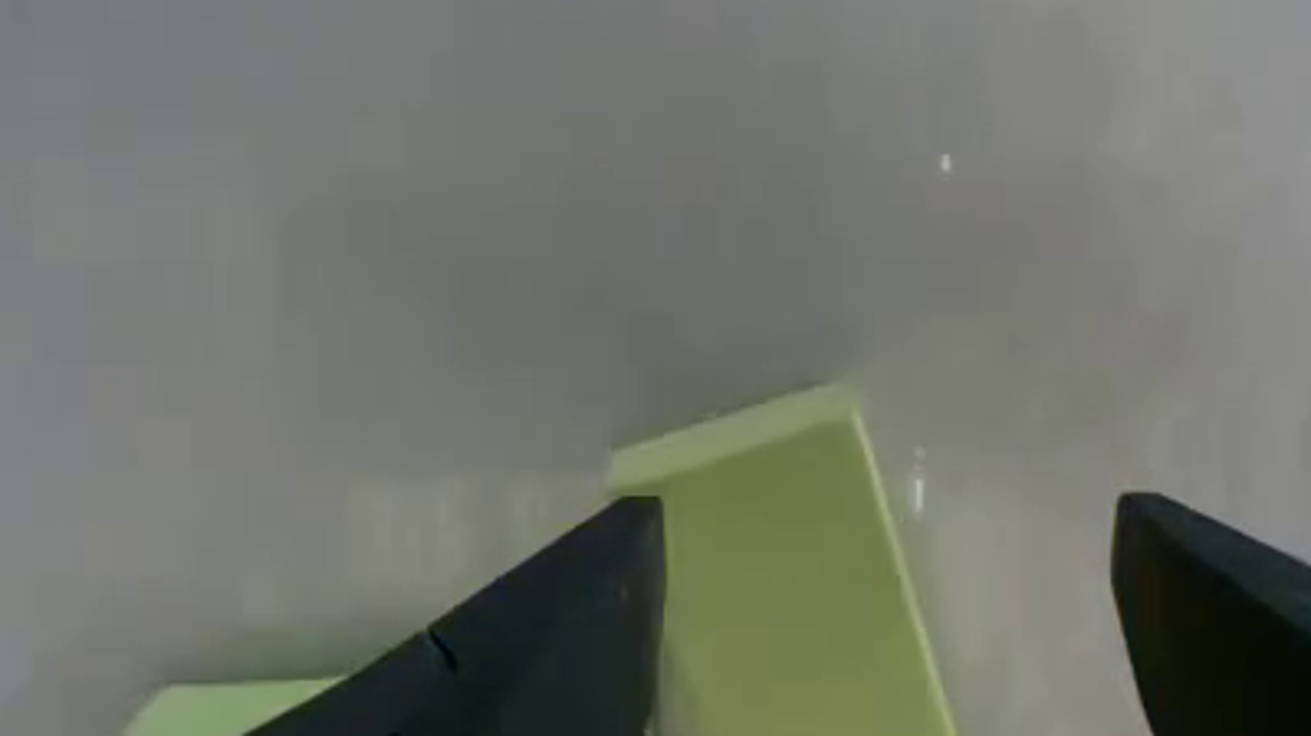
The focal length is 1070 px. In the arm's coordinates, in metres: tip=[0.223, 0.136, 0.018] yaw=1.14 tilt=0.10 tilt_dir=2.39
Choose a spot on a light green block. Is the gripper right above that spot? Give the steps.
Light green block: pixel (793, 648)
Where the gripper would land: (898, 481)
Gap right in the image ~ -0.012 m
Gap up in the image ~ -0.021 m
Image right, in the arm's axes = (cos(yaw), sin(yaw)) = (cos(1.14), sin(1.14)) = (0.418, 0.909)
Image up, in the arm's axes = (-sin(yaw), cos(yaw)) = (-0.909, 0.418)
Move = gap right * image right + gap up * image up = -0.012 * (0.418, 0.909) + (-0.021) * (-0.909, 0.418) = (0.014, -0.020) m
Target = tip + move = (0.223, 0.136) + (0.014, -0.020) = (0.237, 0.116) m
Length of the move = sqrt(0.014**2 + (-0.020)**2) = 0.024 m
Lined up (within 0.02 m)? 0.024 >= 0.02, so no
